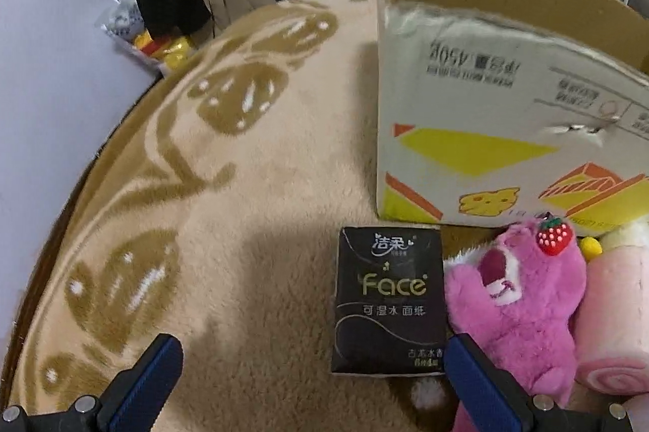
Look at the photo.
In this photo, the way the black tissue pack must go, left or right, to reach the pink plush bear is right.
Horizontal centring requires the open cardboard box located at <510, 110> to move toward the left.
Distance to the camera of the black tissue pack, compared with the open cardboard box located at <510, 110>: farther.
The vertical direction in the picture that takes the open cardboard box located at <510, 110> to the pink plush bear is down.
